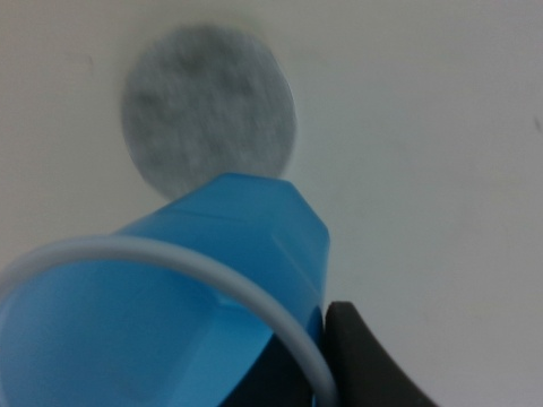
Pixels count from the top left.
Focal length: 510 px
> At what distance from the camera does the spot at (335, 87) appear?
Roughly 256 mm.
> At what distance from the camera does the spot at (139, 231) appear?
Roughly 263 mm.
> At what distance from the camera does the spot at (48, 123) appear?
Roughly 276 mm.
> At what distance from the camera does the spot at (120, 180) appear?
Roughly 274 mm.
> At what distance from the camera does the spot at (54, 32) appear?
Roughly 271 mm.
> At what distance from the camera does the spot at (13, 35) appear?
Roughly 274 mm.
